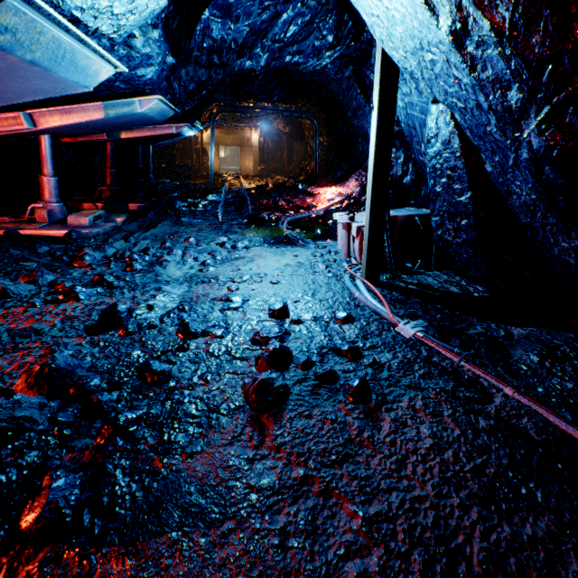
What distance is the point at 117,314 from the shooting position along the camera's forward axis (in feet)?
7.95

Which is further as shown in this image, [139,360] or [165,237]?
[165,237]

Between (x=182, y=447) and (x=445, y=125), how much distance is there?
356 centimetres

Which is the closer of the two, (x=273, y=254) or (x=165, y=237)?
(x=273, y=254)

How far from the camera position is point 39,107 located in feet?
14.5

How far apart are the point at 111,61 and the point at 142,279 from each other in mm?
2129

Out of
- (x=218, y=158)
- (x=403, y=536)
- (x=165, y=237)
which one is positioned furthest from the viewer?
(x=218, y=158)

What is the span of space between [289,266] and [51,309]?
8.86 feet

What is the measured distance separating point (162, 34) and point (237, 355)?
4.09 meters

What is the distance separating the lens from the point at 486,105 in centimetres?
149

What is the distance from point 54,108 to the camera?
13.9ft

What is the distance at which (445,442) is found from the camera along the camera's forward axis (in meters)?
1.64

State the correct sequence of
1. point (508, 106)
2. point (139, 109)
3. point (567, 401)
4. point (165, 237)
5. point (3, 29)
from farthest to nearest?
point (165, 237)
point (139, 109)
point (567, 401)
point (3, 29)
point (508, 106)

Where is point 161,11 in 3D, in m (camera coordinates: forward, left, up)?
(2.83, 1.25, 2.72)

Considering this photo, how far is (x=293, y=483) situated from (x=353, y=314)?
1.79 meters

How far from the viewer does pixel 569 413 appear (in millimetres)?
1869

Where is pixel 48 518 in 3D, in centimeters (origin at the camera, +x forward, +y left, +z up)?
(113, 94, -90)

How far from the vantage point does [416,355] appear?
236 cm

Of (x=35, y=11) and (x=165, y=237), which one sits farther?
(x=165, y=237)

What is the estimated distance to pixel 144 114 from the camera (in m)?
4.73

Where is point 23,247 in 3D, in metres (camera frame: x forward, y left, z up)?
(4.18, 3.84, 0.59)

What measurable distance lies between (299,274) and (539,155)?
277 centimetres

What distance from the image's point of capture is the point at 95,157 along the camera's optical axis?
11188mm
